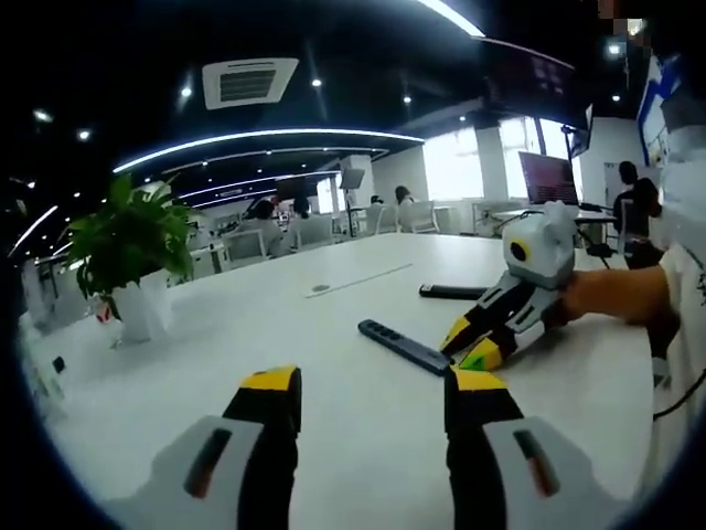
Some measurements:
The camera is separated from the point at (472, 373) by 0.1 m.
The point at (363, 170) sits 3.7 m from the camera.
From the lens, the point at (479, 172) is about 4.3 m away.
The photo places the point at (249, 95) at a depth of 1.9 m.
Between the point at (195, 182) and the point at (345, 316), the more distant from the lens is the point at (195, 182).
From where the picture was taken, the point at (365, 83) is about 2.7 m away.
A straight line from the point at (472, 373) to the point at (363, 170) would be 4.0 m long.
